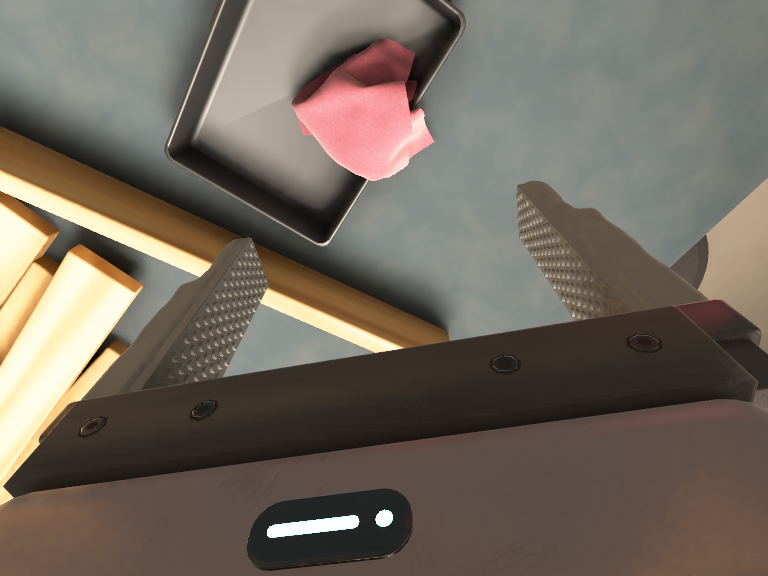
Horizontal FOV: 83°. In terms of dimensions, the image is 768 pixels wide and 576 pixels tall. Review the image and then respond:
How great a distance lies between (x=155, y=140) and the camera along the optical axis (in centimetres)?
41.3

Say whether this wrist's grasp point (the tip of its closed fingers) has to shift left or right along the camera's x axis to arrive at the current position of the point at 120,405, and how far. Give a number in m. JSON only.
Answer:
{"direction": "left", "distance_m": 0.049}

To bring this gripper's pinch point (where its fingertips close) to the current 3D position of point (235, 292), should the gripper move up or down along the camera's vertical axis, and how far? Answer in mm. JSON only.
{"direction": "down", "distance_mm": 23}

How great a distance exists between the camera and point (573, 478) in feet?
0.16

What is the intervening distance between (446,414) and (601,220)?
95 mm

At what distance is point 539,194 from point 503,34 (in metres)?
0.28

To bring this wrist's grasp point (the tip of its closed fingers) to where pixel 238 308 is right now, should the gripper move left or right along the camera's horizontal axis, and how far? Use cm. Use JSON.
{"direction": "left", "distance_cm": 5.4}

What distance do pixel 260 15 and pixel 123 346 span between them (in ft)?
1.31

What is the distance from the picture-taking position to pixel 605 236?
119 mm

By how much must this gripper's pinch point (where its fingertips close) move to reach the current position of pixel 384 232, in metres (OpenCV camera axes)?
(0.000, -0.036, 0.268)

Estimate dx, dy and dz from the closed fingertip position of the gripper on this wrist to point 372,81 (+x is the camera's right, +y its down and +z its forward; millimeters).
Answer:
(-10, -149, 175)

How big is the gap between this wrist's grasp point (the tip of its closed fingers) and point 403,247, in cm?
27.7

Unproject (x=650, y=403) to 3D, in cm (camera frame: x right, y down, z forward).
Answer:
(3.5, 1.5, 5.8)

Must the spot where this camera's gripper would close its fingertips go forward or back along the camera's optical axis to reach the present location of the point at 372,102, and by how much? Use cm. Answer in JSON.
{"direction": "forward", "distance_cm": 15.2}

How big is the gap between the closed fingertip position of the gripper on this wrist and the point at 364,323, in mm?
259

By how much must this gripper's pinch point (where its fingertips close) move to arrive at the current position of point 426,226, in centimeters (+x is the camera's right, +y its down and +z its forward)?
(4.3, -4.2, 26.4)

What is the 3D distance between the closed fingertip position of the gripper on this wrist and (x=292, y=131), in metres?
0.26

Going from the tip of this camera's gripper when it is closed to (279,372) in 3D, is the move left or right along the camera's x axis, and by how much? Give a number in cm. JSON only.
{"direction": "left", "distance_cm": 1.9}

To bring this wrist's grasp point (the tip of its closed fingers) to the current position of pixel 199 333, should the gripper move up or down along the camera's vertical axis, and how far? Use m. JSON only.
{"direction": "down", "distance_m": 0.035}

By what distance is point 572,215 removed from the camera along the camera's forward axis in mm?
135
